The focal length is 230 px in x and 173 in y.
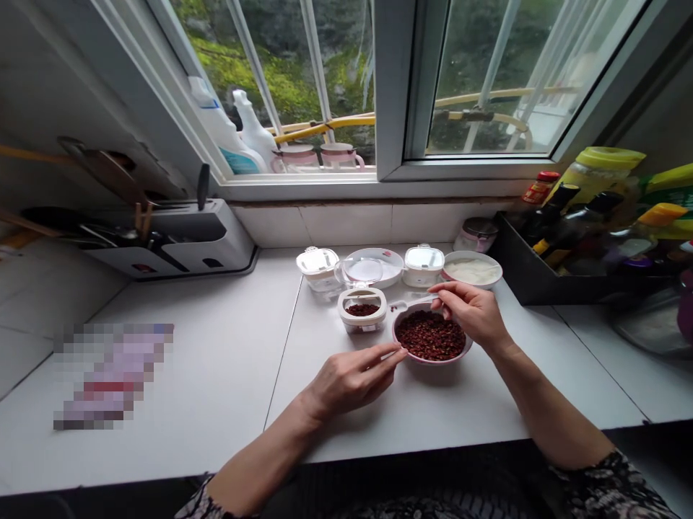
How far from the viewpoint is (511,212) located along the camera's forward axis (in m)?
0.443

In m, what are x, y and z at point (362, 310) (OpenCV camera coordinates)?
(0.030, 0.121, 0.406)

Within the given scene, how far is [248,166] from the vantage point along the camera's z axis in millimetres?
548

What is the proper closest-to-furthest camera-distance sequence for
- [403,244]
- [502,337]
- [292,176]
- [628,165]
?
[502,337] → [628,165] → [292,176] → [403,244]

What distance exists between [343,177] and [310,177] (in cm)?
6.9

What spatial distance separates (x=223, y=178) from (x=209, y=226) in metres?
0.150

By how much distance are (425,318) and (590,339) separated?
0.294 metres

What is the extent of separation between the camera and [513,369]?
0.740 feet

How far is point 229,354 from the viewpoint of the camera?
1.485 ft

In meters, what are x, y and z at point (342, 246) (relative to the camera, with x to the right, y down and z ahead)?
(-0.008, -0.047, 0.605)

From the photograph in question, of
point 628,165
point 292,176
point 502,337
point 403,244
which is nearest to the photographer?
point 502,337

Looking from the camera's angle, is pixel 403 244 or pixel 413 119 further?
pixel 403 244

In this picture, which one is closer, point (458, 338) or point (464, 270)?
point (458, 338)

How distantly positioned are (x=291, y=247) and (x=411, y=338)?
422mm

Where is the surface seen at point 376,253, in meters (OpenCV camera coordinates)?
(0.069, -0.017, 0.493)

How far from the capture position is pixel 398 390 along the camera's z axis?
1.026 feet

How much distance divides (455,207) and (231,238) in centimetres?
49.9

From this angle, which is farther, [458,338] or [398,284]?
[398,284]

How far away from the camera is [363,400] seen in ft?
0.858

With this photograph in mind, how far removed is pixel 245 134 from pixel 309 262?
420 millimetres

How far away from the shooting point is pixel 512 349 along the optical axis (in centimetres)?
22.5

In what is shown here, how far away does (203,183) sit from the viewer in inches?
16.27

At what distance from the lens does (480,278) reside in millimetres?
405
